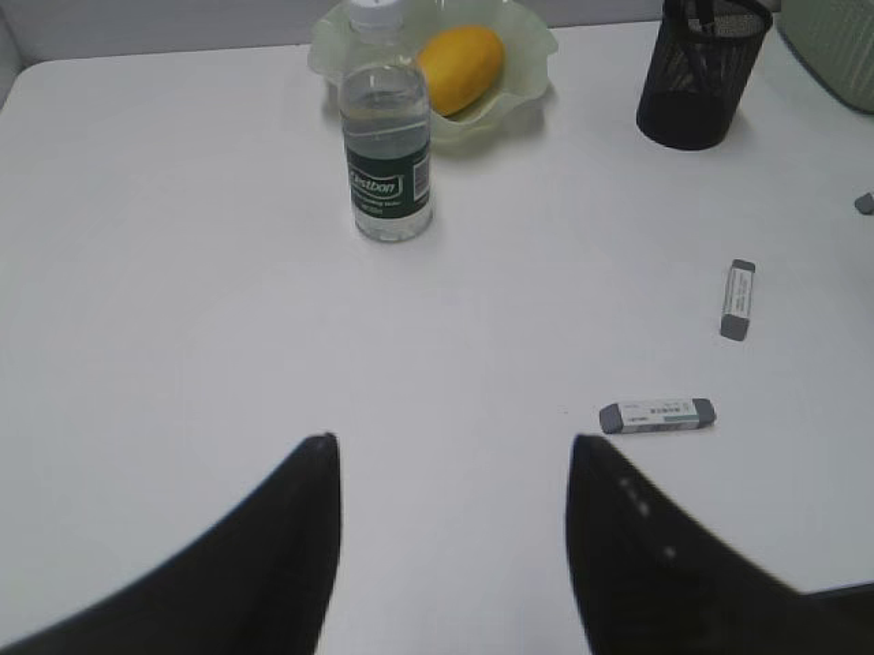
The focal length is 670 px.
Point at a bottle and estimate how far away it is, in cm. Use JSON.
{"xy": [384, 89], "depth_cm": 41.4}
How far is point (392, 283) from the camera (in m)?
0.470
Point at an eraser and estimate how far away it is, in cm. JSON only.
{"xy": [687, 412], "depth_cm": 39.5}
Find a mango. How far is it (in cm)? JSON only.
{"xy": [462, 60], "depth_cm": 56.7}
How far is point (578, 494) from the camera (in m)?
0.109
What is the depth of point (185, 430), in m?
0.395
